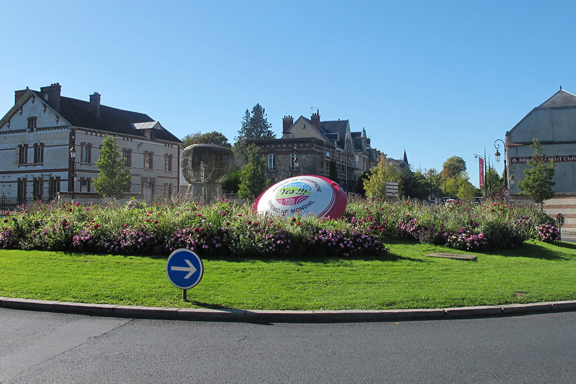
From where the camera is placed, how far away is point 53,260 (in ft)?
37.8

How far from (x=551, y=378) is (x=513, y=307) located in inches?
120

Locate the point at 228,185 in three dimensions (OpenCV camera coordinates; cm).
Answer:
(-739, -85, 6196)

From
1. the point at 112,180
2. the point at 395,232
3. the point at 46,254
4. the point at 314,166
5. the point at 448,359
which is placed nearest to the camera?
the point at 448,359

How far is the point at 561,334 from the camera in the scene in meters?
6.96

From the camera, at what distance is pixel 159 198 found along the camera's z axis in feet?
62.1

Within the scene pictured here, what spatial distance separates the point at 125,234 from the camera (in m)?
12.5

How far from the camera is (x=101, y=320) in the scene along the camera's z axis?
7556mm

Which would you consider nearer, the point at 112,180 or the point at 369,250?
the point at 369,250

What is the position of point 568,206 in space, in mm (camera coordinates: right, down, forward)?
(16945, 862, 29879)

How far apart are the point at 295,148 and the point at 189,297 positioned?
5742 cm

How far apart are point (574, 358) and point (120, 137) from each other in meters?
48.5

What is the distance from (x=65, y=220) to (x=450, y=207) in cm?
1231

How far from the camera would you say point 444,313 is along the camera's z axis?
25.6 feet

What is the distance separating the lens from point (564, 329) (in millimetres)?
7206

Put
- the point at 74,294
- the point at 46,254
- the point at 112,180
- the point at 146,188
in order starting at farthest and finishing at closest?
the point at 146,188, the point at 112,180, the point at 46,254, the point at 74,294

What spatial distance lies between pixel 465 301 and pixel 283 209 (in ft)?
27.7

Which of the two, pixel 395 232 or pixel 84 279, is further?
pixel 395 232

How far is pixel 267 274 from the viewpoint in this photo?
10044 millimetres

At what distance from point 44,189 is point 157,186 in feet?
37.5

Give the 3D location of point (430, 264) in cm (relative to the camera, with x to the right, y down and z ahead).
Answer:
(329, 167, 1148)

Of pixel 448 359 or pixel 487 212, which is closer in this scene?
pixel 448 359

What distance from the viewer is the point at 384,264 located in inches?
444
